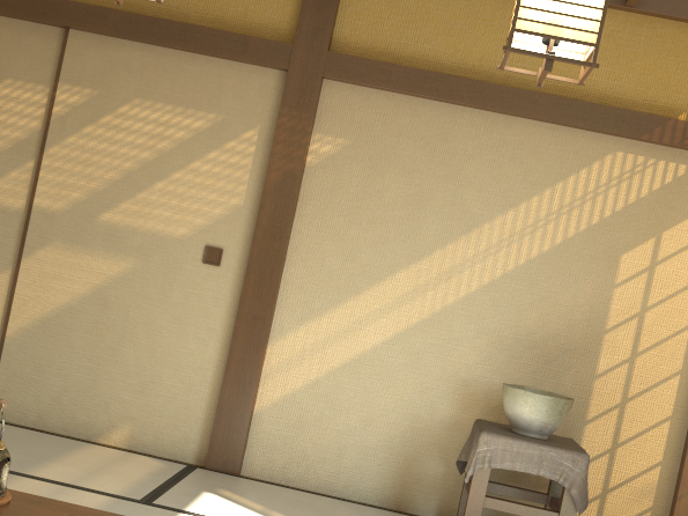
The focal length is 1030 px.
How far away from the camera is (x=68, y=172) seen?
5771 mm

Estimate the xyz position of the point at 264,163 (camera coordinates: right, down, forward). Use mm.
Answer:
(-440, -520, 5686)

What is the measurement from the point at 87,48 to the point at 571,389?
10.7 ft

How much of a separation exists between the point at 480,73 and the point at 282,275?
5.06ft

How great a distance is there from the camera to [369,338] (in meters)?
5.60

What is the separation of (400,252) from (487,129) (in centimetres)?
82

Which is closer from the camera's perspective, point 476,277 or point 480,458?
point 480,458

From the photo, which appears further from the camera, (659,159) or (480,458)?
(659,159)

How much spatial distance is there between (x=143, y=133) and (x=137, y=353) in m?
1.22

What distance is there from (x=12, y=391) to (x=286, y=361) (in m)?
1.56

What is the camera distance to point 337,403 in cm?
560

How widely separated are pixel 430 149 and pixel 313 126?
2.15 feet

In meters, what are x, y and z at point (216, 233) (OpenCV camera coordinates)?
(-0.70, -0.14, 5.69)

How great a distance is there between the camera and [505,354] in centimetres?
554

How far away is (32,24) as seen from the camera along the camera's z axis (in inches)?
230

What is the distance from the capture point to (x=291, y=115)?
560cm

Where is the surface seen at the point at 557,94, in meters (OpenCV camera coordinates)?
(1.16, -0.89, 5.57)

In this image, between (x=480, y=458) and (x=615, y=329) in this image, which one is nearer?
(x=480, y=458)

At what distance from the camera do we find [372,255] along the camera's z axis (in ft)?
18.4

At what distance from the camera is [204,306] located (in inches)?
224

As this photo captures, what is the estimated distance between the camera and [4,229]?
19.1 feet
